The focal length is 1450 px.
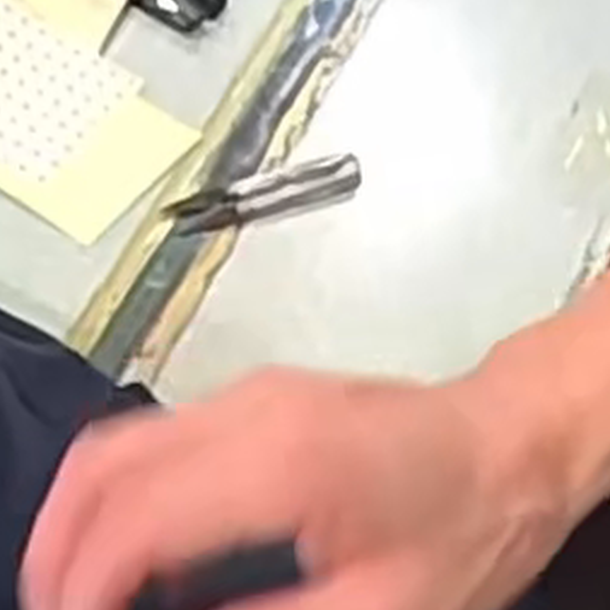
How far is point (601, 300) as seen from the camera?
39.0cm

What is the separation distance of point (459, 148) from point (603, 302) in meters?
0.355

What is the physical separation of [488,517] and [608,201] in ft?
1.358

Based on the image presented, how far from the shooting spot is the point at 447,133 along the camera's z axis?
741 millimetres

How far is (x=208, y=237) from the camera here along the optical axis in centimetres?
68.8

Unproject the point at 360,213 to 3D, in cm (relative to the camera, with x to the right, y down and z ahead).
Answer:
(2.7, -4.4, 71.0)

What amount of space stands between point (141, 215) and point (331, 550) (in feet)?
1.255

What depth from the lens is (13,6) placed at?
0.759 metres

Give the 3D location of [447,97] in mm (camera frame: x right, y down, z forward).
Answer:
(72, -105, 750)

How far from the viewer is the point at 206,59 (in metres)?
0.770

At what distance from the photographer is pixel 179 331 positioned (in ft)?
2.159

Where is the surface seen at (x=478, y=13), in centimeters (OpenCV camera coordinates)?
(9.5, -15.8, 80.6)

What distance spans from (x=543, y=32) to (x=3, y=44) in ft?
0.949

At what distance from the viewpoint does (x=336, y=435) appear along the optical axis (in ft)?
1.127

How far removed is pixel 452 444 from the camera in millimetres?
354

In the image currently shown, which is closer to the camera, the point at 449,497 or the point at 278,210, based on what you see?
the point at 449,497

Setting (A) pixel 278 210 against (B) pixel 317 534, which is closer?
(B) pixel 317 534

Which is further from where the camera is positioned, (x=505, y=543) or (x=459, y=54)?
(x=459, y=54)

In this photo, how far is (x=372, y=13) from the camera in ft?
2.623

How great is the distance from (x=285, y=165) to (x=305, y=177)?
0.038 feet

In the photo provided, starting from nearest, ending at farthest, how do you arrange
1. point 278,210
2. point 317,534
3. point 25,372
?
point 317,534, point 25,372, point 278,210

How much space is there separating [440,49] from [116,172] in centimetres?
18.9

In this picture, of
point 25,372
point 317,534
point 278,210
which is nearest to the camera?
point 317,534
